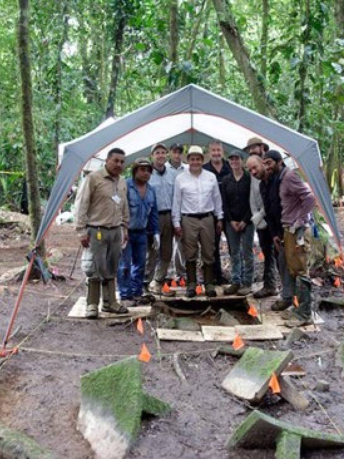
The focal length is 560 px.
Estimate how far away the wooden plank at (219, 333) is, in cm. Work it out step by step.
Edge pixels: (201, 332), (237, 334)
Actual size ~ 37.8 cm
Size in pixels = sqrt((237 - 201)**2 + (334 - 332)**2) = 36 px
Depth = focal length * actual size / size in pixels = 560 * 37.8 / 36 = 588.0 cm
